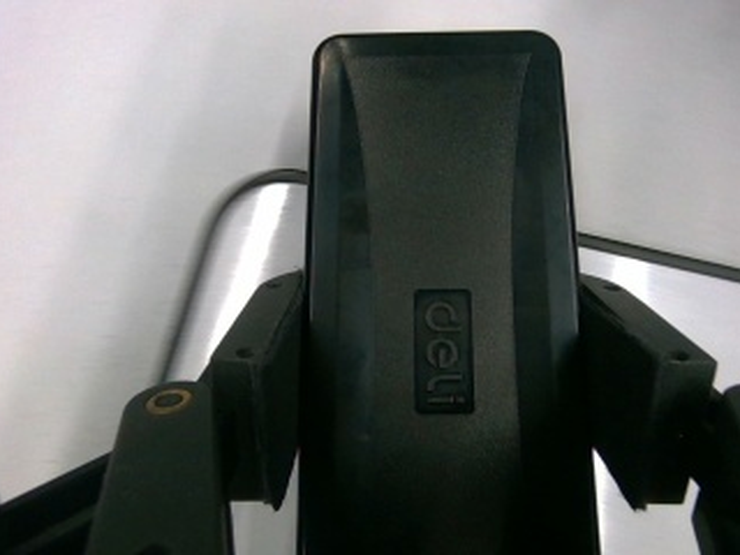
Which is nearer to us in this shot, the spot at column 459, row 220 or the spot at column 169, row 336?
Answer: The spot at column 459, row 220.
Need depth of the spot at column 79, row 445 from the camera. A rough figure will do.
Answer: Roughly 5 inches.
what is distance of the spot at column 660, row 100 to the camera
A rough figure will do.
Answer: Roughly 5 inches.
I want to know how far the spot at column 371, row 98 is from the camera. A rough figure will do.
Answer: Roughly 3 inches.
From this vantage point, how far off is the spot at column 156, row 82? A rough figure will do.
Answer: Roughly 6 inches.
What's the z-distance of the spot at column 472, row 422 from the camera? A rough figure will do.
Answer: Roughly 3 inches.
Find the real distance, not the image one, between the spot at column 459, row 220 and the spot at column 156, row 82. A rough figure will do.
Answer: Roughly 4 inches.
